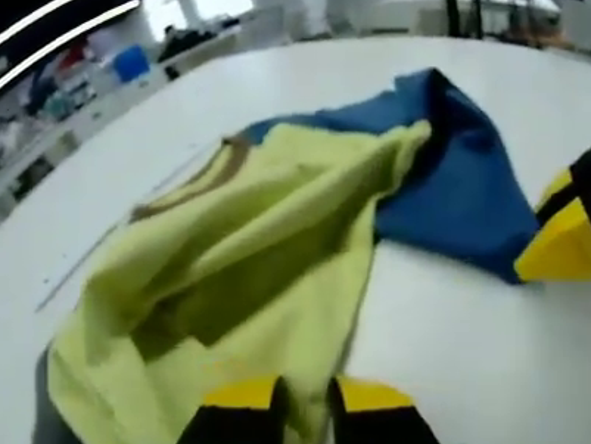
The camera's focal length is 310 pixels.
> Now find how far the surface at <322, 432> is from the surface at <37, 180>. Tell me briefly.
Looks like 193.8 in.
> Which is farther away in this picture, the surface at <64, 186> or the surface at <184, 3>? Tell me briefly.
The surface at <184, 3> is deeper.
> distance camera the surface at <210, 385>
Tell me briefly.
4.0 in.
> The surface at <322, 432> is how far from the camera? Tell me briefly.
The surface at <322, 432> sits about 3.9 in away.
